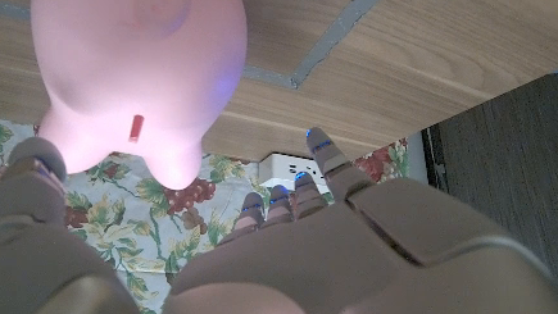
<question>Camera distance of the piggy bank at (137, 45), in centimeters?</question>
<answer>I'd say 11.9 centimeters.</answer>
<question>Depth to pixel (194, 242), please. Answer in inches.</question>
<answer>The depth is 18.7 inches.</answer>
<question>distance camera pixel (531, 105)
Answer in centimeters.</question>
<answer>Maybe 135.6 centimeters.</answer>
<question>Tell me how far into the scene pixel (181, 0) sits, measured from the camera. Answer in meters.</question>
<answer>Estimated at 0.123 meters.</answer>
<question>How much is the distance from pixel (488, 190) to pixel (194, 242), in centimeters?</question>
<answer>Roughly 150.4 centimeters in a straight line.</answer>
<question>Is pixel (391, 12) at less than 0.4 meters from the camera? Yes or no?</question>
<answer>Yes.</answer>
